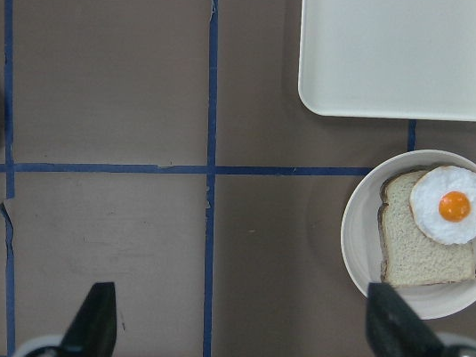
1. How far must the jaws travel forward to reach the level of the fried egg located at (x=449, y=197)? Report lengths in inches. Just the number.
12
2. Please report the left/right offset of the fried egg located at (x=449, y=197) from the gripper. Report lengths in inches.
10 right
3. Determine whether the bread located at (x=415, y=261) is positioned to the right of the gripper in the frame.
Yes.
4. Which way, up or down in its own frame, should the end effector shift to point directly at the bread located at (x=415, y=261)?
down
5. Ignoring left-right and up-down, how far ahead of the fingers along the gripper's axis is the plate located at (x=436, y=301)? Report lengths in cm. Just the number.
31
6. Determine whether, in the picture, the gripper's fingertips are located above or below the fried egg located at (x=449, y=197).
Below.
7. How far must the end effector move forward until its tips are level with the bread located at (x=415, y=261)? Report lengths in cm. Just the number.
31
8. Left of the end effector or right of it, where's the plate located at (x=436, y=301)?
right
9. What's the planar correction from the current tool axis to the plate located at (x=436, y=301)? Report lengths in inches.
10 right / 6 down
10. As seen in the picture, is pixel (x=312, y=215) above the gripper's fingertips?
Yes.
